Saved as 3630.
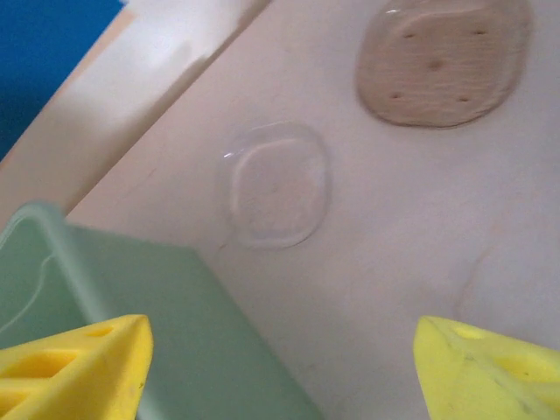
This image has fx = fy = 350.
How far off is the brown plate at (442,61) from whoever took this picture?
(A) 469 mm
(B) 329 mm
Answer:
B
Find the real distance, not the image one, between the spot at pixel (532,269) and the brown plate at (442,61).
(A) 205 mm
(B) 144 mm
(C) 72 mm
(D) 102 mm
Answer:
A
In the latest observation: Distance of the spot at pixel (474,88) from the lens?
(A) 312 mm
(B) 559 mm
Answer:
A
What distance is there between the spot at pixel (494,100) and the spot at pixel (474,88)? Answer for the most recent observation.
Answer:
20 mm
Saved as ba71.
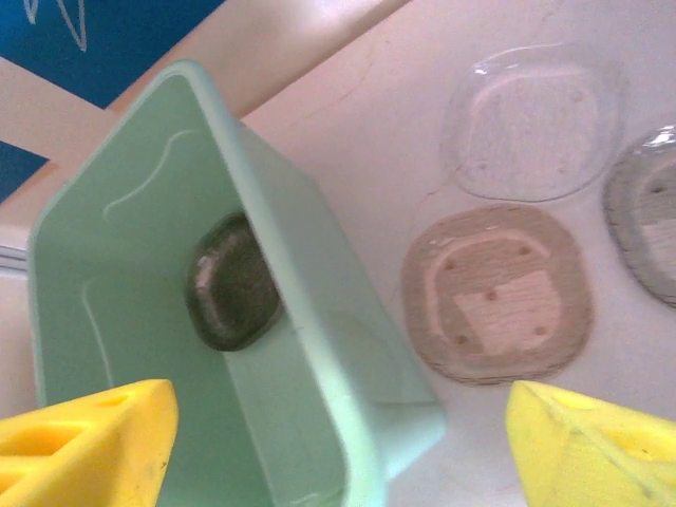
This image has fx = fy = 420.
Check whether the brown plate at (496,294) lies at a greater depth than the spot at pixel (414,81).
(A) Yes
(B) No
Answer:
B
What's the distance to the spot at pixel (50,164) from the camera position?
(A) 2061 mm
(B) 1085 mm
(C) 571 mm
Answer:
C
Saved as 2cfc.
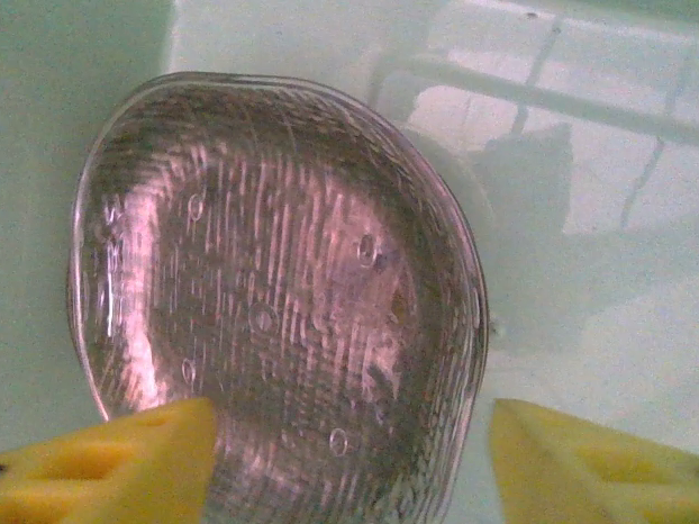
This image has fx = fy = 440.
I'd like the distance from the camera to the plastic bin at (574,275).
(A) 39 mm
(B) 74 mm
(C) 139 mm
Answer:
C
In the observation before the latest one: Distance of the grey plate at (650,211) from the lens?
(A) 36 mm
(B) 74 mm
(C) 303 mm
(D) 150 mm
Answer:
C
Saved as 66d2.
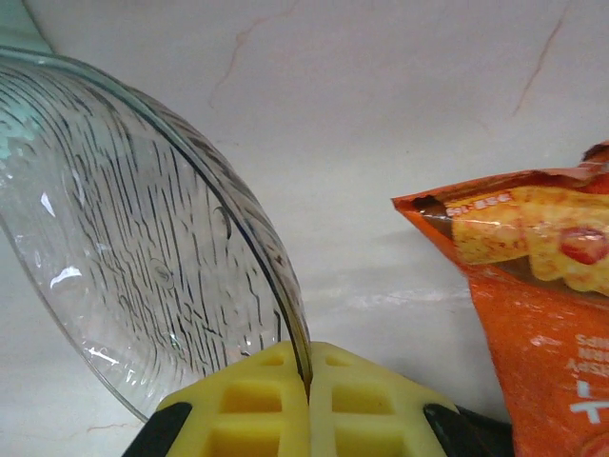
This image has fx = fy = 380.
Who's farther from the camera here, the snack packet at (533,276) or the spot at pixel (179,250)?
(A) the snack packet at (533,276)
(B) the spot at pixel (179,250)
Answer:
B
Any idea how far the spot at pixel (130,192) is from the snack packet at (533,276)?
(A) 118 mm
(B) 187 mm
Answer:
A
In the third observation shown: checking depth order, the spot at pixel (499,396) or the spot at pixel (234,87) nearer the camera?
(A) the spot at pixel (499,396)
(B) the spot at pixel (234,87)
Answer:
B
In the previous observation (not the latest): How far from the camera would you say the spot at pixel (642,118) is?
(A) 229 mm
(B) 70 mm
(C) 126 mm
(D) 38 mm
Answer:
C
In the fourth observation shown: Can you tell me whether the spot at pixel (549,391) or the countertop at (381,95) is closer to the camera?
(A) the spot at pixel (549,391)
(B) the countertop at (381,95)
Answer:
A
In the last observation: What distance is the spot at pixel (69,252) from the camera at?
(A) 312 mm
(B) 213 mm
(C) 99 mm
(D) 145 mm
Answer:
D
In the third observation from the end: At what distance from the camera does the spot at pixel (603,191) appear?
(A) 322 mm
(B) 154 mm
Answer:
A
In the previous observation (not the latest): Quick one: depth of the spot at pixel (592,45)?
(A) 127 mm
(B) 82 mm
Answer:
A
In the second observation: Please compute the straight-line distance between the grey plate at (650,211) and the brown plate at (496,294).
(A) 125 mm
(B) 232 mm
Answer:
A
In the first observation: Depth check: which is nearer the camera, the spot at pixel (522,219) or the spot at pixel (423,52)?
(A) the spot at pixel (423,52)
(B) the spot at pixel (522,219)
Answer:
B
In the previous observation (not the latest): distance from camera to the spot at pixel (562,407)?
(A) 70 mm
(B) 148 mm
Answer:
B
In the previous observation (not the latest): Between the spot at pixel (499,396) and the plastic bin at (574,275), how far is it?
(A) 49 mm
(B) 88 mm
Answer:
A
